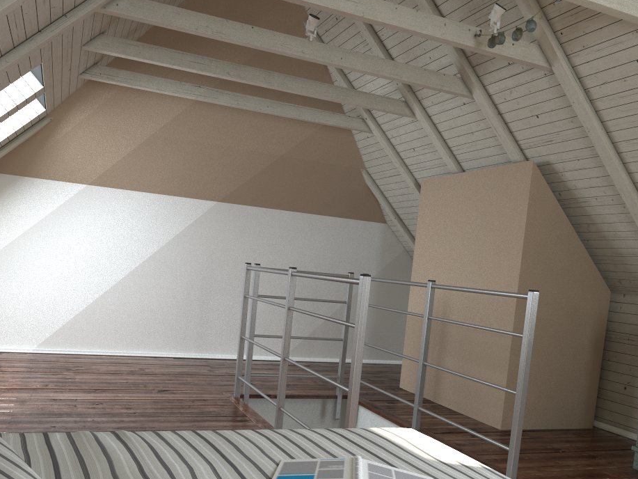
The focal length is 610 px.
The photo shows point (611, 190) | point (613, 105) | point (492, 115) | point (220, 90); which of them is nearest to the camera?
point (613, 105)

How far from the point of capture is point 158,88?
4101 millimetres

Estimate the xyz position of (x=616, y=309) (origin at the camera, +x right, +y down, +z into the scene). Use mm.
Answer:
(1852, 438, 3826)

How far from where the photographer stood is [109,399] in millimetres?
3295

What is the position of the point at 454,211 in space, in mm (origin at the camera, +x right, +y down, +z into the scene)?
(903, -182, 4149)

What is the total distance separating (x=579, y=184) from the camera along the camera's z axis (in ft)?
11.4

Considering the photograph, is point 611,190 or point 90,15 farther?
point 611,190

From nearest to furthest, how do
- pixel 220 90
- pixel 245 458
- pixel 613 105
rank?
pixel 245 458 < pixel 613 105 < pixel 220 90

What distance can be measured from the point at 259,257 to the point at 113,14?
264 centimetres

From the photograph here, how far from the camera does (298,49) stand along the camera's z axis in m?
3.19

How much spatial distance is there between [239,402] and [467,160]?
7.01ft

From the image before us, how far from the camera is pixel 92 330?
15.3 ft

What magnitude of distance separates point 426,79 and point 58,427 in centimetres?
259

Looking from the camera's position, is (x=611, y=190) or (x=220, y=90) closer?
(x=611, y=190)

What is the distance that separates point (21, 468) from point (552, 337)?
3290 millimetres

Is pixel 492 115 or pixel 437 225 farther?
pixel 437 225

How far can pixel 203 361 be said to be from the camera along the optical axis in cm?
481

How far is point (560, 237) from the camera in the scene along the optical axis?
361 cm

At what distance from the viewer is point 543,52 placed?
3023mm

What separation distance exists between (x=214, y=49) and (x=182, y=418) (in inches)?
101

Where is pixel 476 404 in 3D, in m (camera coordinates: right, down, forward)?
(0.97, 1.01, 3.67)

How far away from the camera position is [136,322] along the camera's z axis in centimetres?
480

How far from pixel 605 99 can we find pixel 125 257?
3462 millimetres
